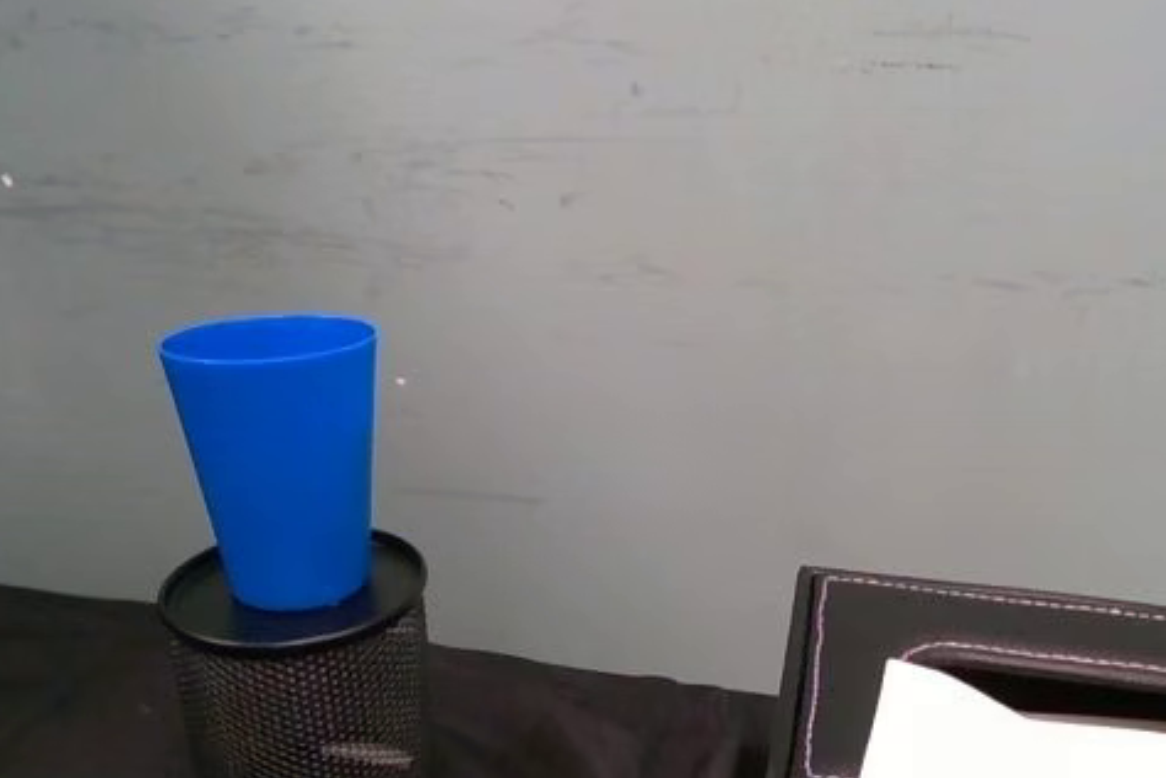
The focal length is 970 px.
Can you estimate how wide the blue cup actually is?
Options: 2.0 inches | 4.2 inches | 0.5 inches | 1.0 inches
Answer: 2.0 inches
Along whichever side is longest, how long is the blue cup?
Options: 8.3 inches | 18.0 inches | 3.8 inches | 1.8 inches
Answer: 3.8 inches
